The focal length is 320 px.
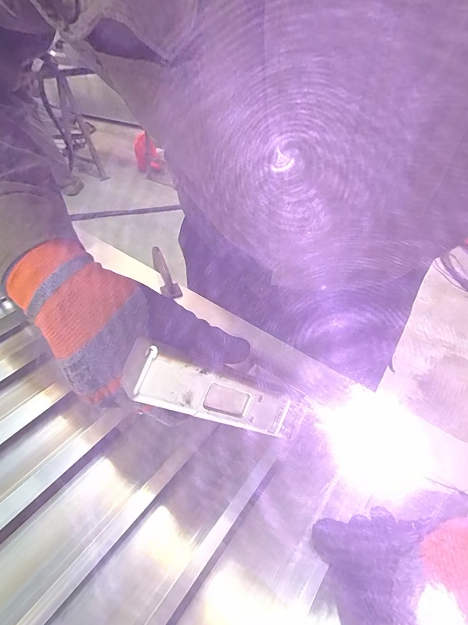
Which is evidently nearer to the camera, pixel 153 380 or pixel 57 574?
pixel 153 380

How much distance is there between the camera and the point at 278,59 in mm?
173

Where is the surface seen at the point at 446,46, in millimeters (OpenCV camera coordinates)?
(100, -125, 152)

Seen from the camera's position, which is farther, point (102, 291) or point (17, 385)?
point (17, 385)

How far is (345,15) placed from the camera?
154mm

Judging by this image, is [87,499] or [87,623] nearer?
[87,623]

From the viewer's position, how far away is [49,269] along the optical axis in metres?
0.221

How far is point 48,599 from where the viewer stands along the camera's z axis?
23.4 cm

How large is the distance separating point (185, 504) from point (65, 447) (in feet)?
0.425

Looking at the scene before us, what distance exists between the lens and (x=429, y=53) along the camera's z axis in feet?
0.514

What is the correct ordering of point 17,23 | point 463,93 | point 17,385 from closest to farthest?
point 463,93 → point 17,23 → point 17,385

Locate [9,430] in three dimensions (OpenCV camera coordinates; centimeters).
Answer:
(-23.2, 12.2, 33.3)

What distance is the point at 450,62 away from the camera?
0.155 metres

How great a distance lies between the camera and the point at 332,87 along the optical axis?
184mm

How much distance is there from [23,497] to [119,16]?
352 millimetres

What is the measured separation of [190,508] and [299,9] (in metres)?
0.348

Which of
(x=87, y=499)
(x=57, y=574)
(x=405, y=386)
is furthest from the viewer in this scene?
(x=405, y=386)

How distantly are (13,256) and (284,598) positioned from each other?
1.031 ft

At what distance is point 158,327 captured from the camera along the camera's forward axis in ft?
0.756

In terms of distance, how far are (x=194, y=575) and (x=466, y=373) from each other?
1529mm

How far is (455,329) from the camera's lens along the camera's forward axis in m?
1.521

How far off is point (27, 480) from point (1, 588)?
75mm

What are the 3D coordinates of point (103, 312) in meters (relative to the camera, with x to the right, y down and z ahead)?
(-0.089, 0.000, 0.221)
